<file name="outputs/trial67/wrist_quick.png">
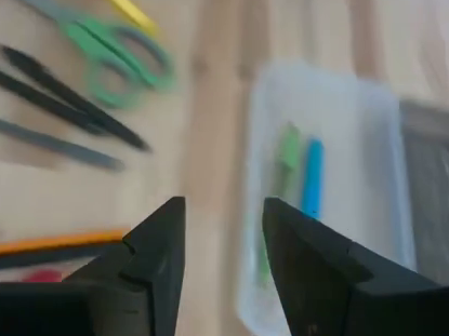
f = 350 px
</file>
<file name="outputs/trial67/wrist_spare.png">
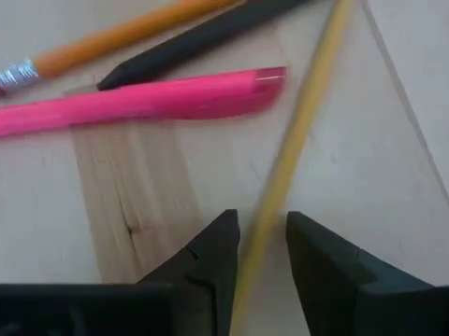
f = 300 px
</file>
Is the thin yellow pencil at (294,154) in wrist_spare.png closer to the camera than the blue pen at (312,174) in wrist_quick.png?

Yes.

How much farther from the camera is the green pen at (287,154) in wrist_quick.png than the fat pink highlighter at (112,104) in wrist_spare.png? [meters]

0.197 meters.

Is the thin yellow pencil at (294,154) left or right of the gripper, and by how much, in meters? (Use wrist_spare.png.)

Right by 0.012 meters.

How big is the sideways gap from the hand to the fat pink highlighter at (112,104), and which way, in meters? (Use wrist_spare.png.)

Left by 0.052 meters.

